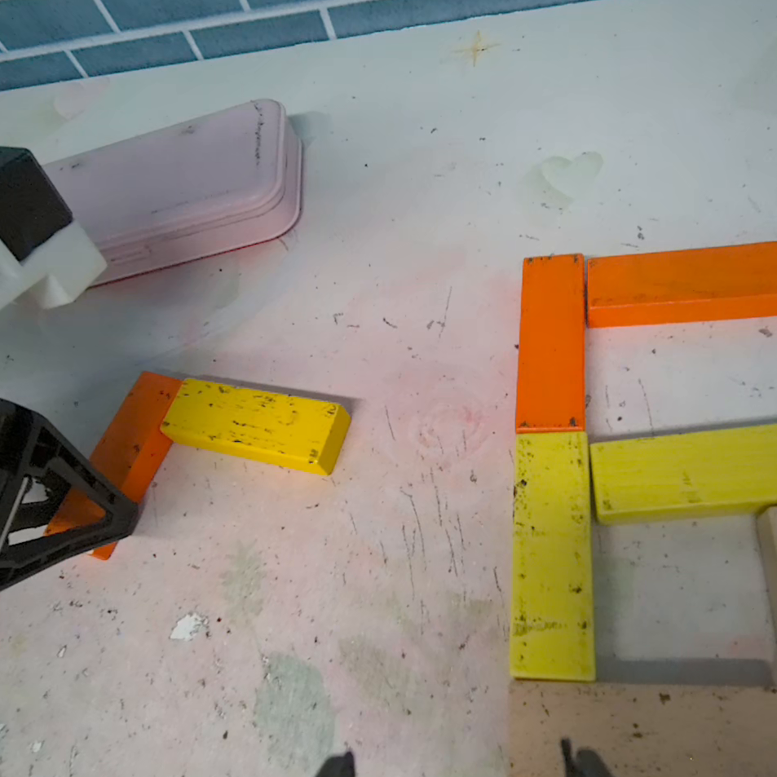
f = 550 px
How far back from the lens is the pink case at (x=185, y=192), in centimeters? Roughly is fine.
32 centimetres
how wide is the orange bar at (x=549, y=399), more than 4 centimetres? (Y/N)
N
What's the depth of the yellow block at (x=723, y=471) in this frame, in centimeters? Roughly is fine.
21 centimetres
